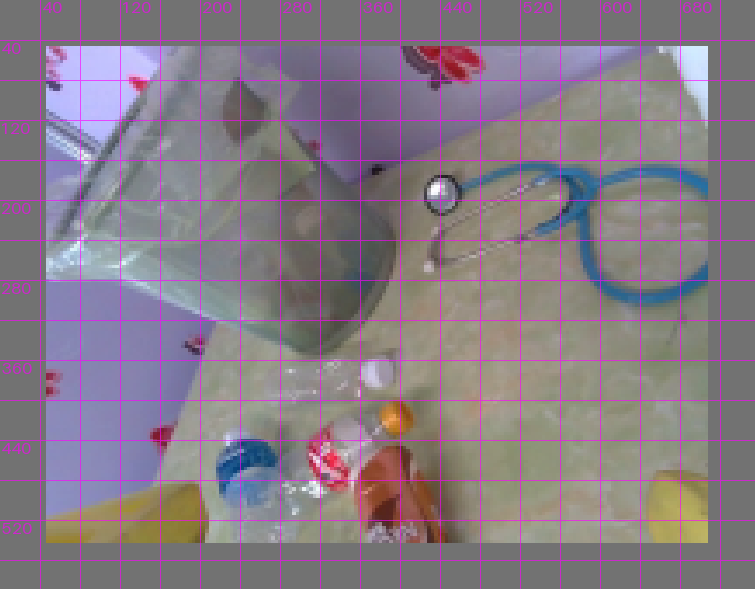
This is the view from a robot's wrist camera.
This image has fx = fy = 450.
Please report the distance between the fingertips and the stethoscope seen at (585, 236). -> 34.3 centimetres
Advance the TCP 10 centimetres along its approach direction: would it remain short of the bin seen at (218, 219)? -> Yep
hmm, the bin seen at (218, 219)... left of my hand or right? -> Left
